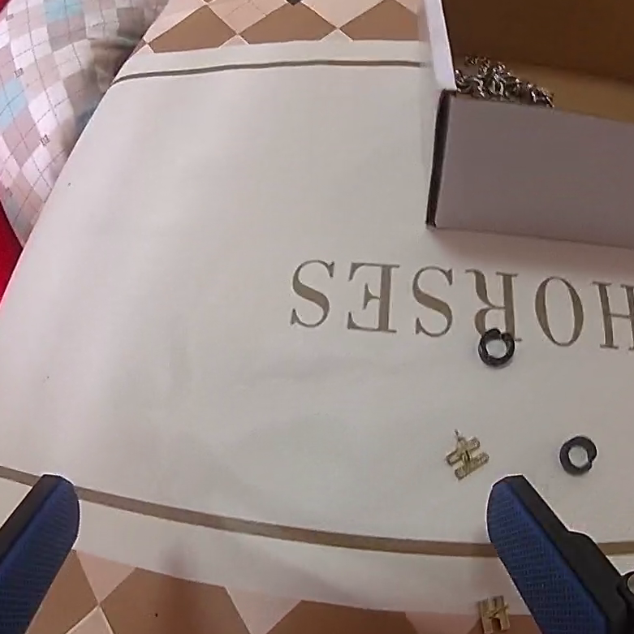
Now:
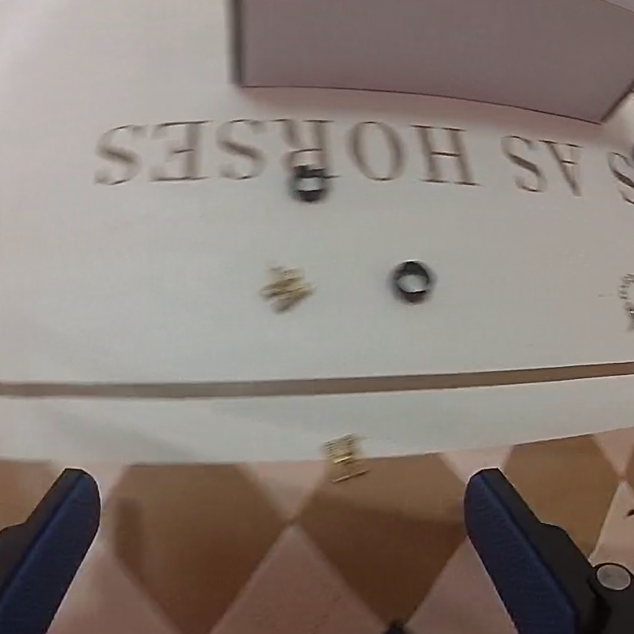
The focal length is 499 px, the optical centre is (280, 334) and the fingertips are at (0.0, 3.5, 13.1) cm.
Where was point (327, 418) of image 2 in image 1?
[486, 580]
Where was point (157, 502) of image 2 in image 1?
out of view
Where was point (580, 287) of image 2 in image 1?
out of view
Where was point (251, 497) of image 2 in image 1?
out of view
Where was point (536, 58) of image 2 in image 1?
out of view
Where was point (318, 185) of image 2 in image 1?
[505, 350]
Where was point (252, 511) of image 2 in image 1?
out of view
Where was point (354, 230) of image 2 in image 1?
[533, 399]
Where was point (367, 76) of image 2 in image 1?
[555, 227]
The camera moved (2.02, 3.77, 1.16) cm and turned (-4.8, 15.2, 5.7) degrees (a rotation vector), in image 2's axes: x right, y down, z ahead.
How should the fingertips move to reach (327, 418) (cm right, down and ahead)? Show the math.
In image 1: (486, 580)
Lens distortion: too large to triangulate
Depth by eye ~ 14.9 cm
Right of the camera = (x - centre x) * depth / focal length = (327 - 280) * 14.9 / 499 = 1.4 cm
Down from the camera = (y - centre y) * depth / focal length = (418 - 334) * 14.9 / 499 = 2.5 cm
Offset = (right, down, depth) - fingertips = (1.4, 2.5, 14.9) - (0.0, 3.5, 13.1) = (1.4, -1.0, 1.8) cm
Between the fingers? no
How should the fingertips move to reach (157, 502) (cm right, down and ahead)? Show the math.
In image 1: out of view, so can't triangulate
Depth by eye ~ 13.9 cm
Right of the camera ~ -3.6 cm
Down from the camera ~ 5.0 cm
Offset = (right, down, depth) - fingertips = (-3.6, 5.0, 13.9) - (0.0, 3.5, 13.1) = (-3.6, 1.5, 0.8) cm
Between the fingers? maybe
